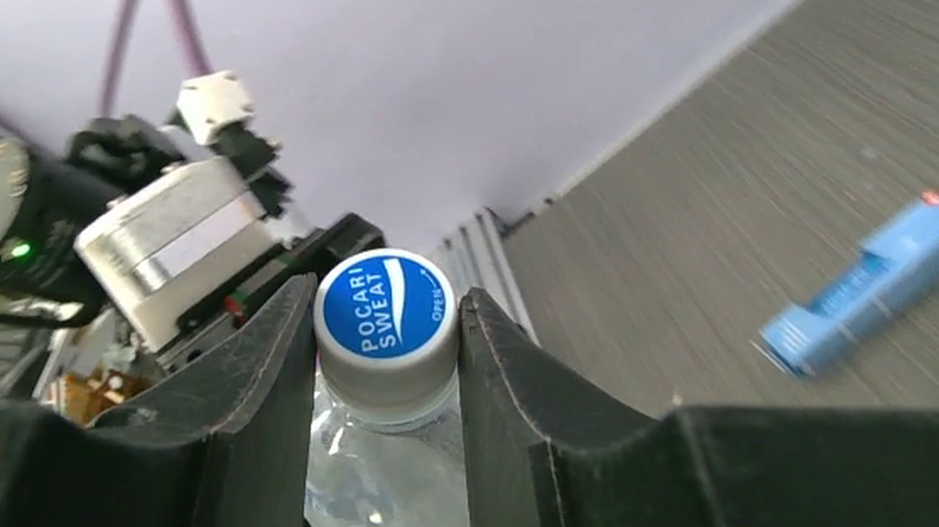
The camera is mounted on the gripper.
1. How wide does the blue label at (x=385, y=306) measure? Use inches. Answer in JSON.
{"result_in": 0.9}
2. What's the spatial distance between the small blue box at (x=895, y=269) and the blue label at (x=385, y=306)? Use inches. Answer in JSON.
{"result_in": 19.5}
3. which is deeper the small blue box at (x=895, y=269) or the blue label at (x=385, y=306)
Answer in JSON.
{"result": "small blue box"}
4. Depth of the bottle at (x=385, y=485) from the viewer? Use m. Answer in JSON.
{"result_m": 0.150}
